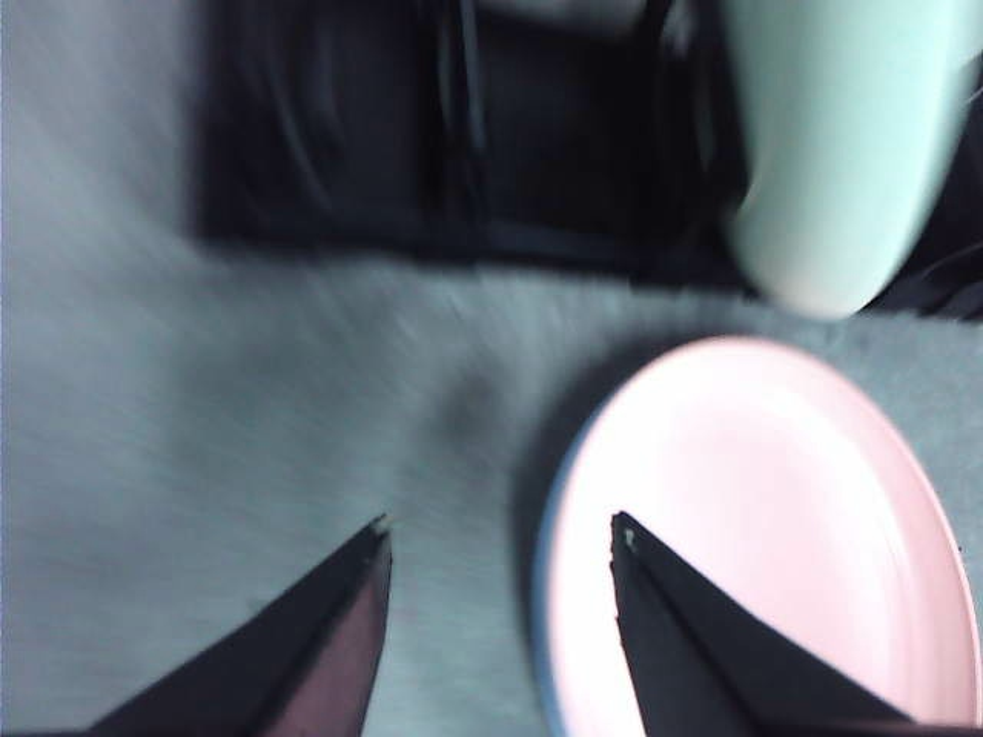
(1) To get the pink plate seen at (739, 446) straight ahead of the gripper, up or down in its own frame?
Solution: down
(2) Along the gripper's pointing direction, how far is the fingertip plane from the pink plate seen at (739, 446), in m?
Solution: ~0.152 meters
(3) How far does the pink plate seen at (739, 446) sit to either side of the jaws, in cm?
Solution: right: 9.6 centimeters
